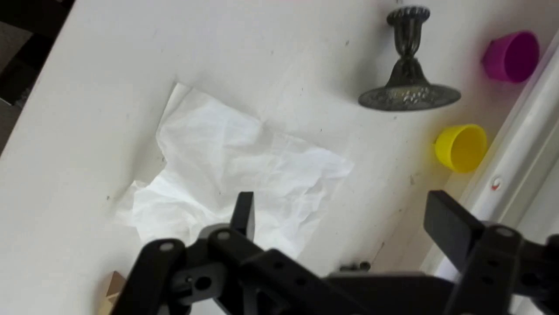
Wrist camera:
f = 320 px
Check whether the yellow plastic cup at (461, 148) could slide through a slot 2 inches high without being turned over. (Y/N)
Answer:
Y
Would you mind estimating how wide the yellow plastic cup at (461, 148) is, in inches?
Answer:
approximately 2.4 inches
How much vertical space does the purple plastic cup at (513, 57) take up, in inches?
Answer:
approximately 1.2 inches
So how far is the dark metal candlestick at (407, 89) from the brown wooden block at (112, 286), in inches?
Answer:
approximately 13.5 inches
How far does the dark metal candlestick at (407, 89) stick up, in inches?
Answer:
approximately 1.7 inches
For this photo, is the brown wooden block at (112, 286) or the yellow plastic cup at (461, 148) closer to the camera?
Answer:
the brown wooden block
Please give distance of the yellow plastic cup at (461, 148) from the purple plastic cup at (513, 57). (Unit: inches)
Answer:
approximately 5.0 inches
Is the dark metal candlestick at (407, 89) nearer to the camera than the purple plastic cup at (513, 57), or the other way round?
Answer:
the dark metal candlestick
